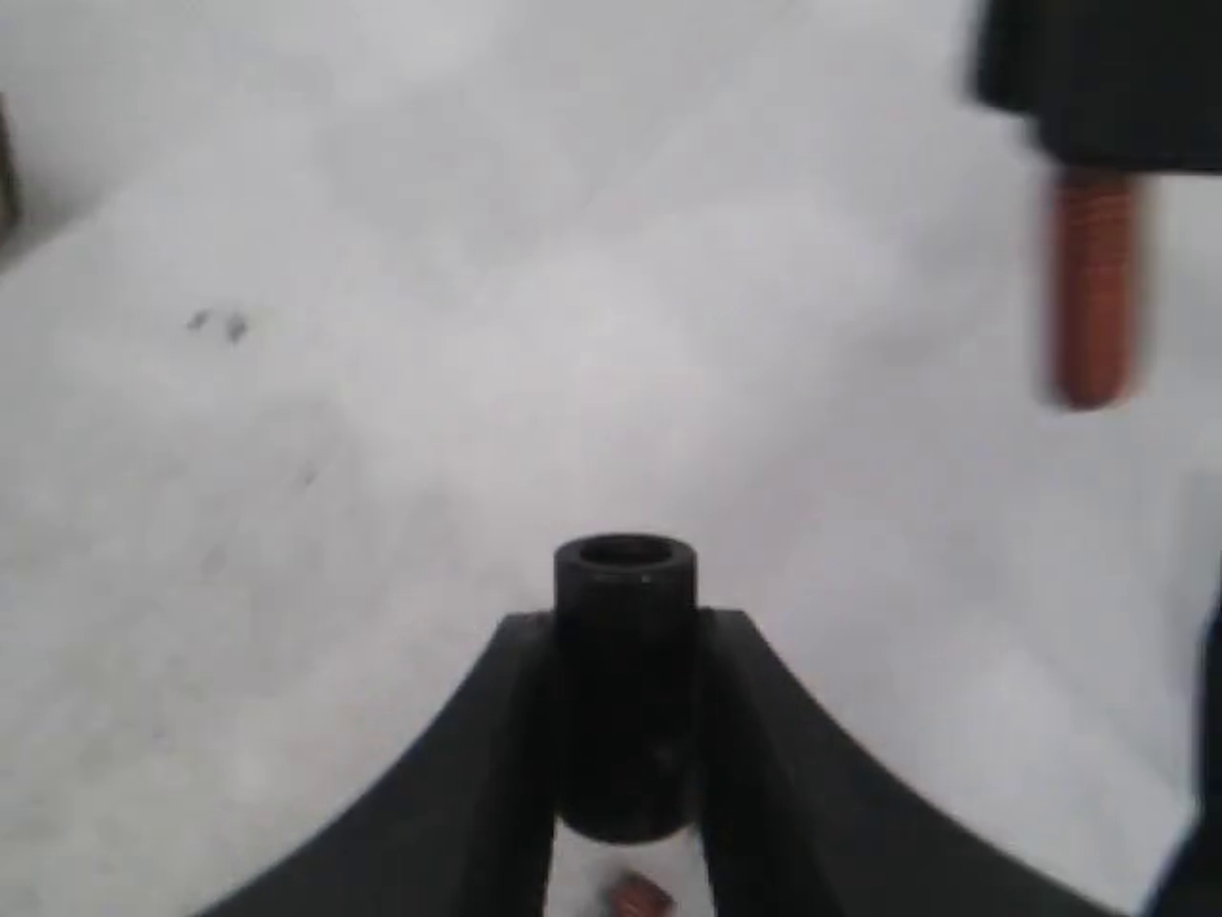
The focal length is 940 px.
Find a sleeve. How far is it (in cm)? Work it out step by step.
Location: (629, 711)
Opposite edges: (627, 533), (627, 843)
Size in the image = 843 - 533 = 310 px
True size ≈ 3.7 cm
Distance from the camera = focal length × true size / size in the image = 940 × 3.7 / 310 = 11.2 cm
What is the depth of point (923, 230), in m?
0.437
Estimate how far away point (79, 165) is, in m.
0.286
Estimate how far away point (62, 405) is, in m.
0.259
